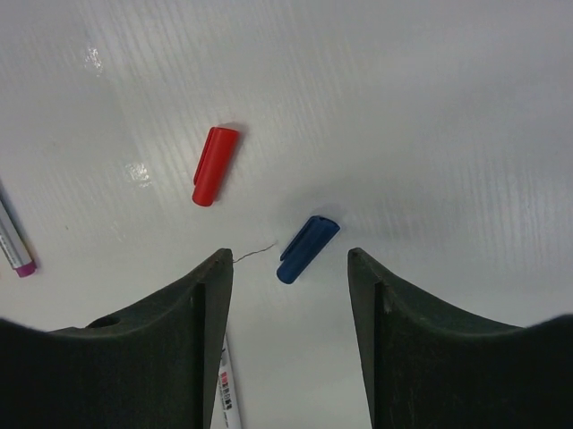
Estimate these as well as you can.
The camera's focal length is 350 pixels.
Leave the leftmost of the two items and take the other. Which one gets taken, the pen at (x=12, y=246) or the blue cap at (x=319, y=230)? The blue cap.
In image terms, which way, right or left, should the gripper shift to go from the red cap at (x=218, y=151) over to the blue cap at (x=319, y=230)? Right.
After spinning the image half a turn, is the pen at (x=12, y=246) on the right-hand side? Yes.
